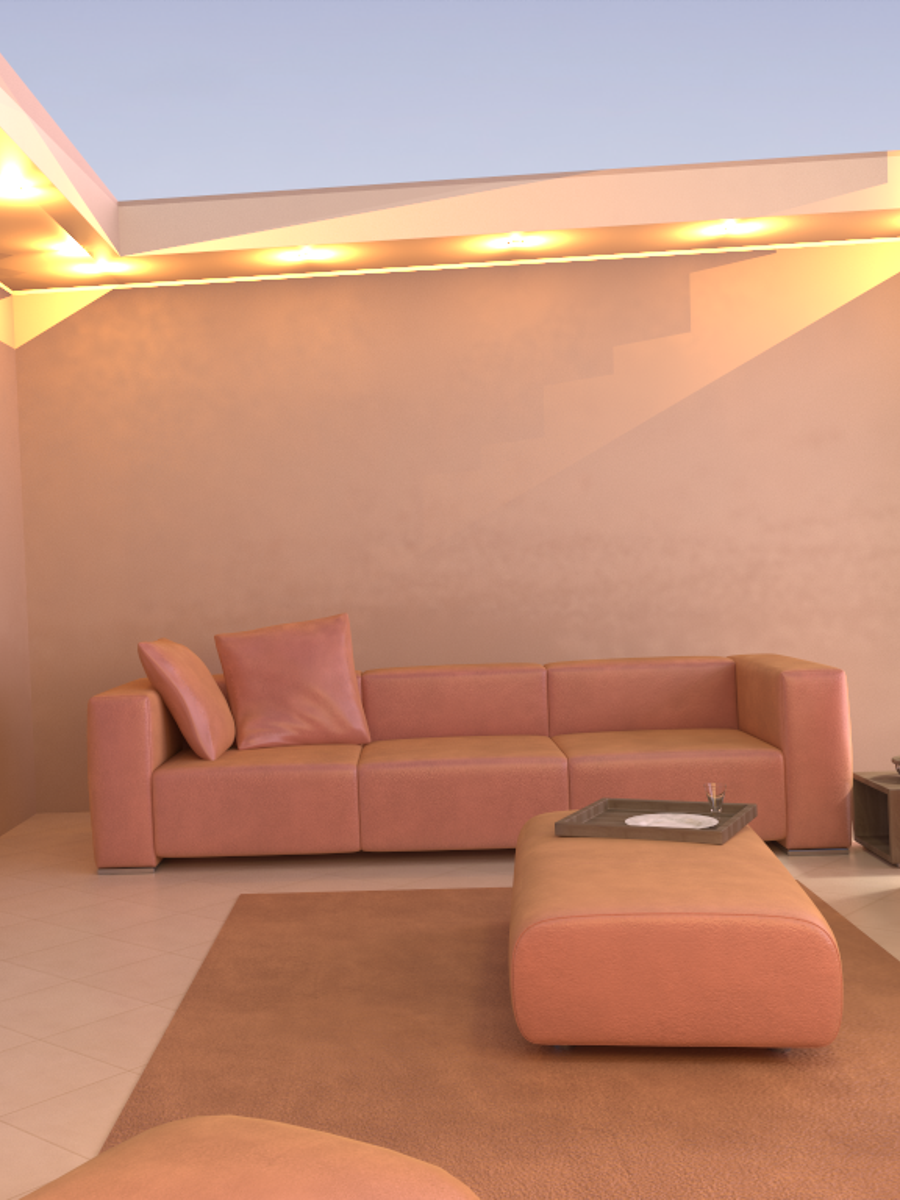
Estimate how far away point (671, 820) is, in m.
3.67
